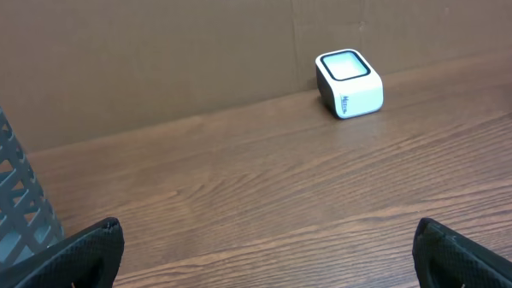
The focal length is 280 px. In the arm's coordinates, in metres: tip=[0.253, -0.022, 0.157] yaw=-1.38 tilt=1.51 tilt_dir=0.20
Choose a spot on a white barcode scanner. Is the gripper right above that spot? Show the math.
White barcode scanner: pixel (350, 83)
Going straight down, the gripper lands: below the image
Error right in the image ~ 0.132 m
Error up in the image ~ 0.389 m
Image right, in the arm's axes = (cos(yaw), sin(yaw)) = (cos(-1.38), sin(-1.38)) = (0.190, -0.982)
Image up, in the arm's axes = (-sin(yaw), cos(yaw)) = (0.982, 0.190)
Move = error right * image right + error up * image up = 0.132 * (0.190, -0.982) + 0.389 * (0.982, 0.190) = (0.407, -0.056) m
Target = tip + move = (0.253, -0.022) + (0.407, -0.056) = (0.660, -0.078) m
Distance to move = sqrt(0.407**2 + (-0.056)**2) = 0.411 m
Lined up (within 0.02 m)? 0.411 >= 0.02, so no
